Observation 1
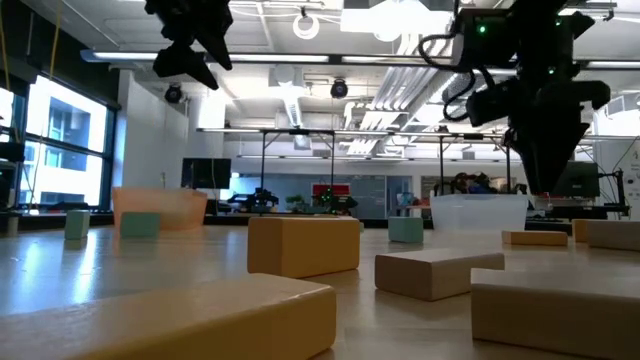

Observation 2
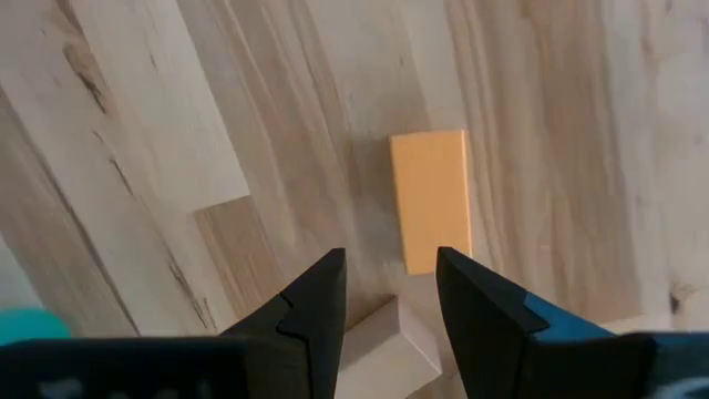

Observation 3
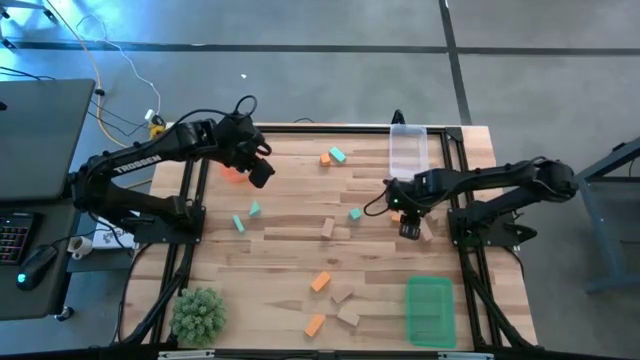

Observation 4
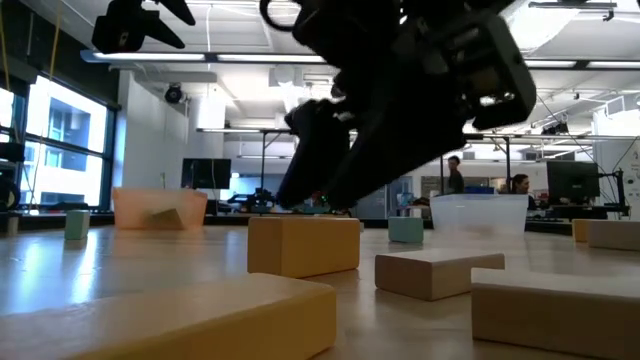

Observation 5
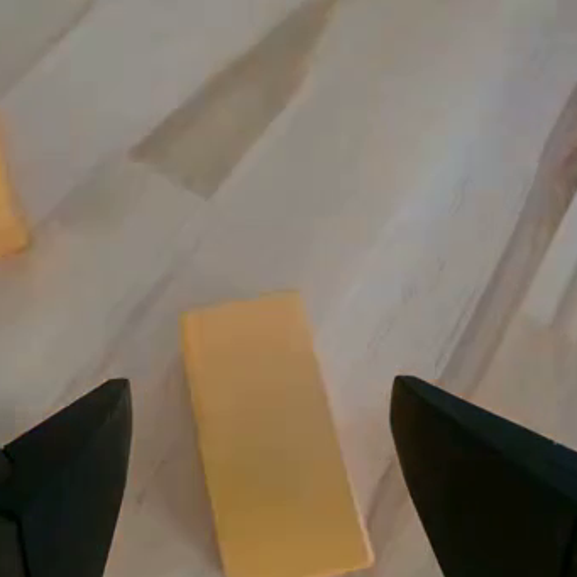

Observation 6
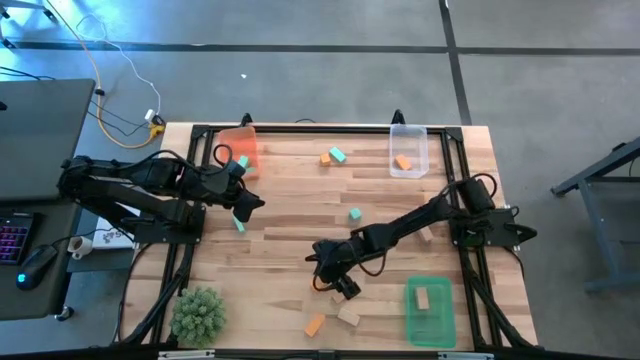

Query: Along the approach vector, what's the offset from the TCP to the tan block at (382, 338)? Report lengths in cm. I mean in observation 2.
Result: Approximately 3.2 centimeters
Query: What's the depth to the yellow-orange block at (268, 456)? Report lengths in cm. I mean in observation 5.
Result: Approximately 11.2 centimeters
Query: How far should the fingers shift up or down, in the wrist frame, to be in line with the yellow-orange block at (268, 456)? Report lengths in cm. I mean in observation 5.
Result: 1.2 centimeters down
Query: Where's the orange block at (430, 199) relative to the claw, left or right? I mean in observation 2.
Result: Right
